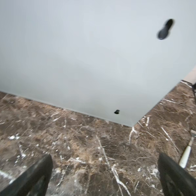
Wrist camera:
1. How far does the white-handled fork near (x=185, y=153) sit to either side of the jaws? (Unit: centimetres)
Right: 26.3 cm.
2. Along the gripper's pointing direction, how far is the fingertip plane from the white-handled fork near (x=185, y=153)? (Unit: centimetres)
Roughly 17.5 cm.
